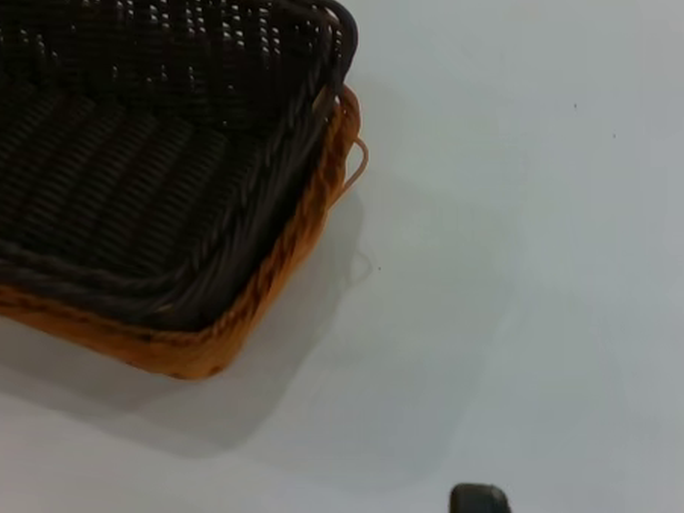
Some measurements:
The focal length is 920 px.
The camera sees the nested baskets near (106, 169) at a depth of five hundred fifty-three millimetres.
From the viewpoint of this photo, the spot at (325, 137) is four hundred ninety-seven millimetres away.
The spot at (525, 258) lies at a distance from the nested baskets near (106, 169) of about two hundred fifty-eight millimetres.
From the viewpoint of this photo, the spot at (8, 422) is five hundred nine millimetres away.
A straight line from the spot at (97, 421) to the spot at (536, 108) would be three hundred fifty-seven millimetres long.
